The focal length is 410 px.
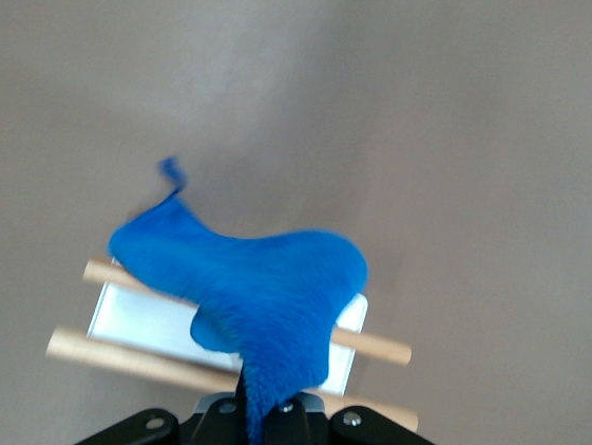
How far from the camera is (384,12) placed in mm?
432

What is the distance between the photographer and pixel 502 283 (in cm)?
44.9

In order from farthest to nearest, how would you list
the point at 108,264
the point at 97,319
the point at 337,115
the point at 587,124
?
the point at 587,124, the point at 337,115, the point at 97,319, the point at 108,264

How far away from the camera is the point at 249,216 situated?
38.7 cm

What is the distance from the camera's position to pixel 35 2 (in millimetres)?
352

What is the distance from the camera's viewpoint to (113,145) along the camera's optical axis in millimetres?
361

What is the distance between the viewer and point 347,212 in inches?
16.14

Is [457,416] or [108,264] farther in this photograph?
[457,416]

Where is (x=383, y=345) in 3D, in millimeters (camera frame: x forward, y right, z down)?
(308, 66, 92)

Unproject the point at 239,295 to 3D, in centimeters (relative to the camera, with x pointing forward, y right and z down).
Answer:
(17.7, -2.5, 3.1)

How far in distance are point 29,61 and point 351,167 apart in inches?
12.07

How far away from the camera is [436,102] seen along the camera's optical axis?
44.1 cm

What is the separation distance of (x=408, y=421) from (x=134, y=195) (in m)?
0.286

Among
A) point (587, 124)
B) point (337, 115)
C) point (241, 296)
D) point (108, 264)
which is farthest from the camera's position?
point (587, 124)

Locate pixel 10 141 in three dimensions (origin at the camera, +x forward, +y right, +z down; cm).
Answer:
(34.1, -24.3, -6.9)

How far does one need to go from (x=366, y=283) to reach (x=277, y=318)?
0.263 metres

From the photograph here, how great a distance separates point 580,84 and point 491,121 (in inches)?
5.47

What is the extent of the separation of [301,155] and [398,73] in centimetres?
14.2

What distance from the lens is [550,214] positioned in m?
0.469

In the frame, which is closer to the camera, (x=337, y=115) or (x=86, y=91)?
(x=86, y=91)

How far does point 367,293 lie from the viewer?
16.18 inches

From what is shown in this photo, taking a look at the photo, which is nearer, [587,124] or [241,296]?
[241,296]

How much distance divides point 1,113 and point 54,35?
3.24 inches
